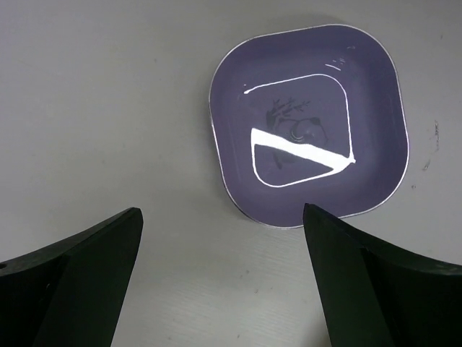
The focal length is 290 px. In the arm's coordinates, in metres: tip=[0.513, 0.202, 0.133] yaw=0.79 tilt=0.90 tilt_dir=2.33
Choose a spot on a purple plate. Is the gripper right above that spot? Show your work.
Purple plate: at (308, 122)
Spot straight below the gripper: (221, 201)
Error right in the picture ≈ 0.074 m
Error up in the picture ≈ 0.066 m
Picture right, in the arm's axes = (cos(yaw), sin(yaw)) = (cos(0.79), sin(0.79)) = (0.704, 0.710)
Picture up, in the arm's axes = (-sin(yaw), cos(yaw)) = (-0.710, 0.704)
Move = error right × picture right + error up × picture up = 0.074 × (0.704, 0.710) + 0.066 × (-0.710, 0.704) = (0.005, 0.099) m
Target = tip + move = (0.513, 0.202) + (0.005, 0.099) = (0.518, 0.301) m
Length of the move = √(0.005² + 0.099²) = 0.099 m
Lined up (within 0.02 m)? 0.099 ≥ 0.02, so no
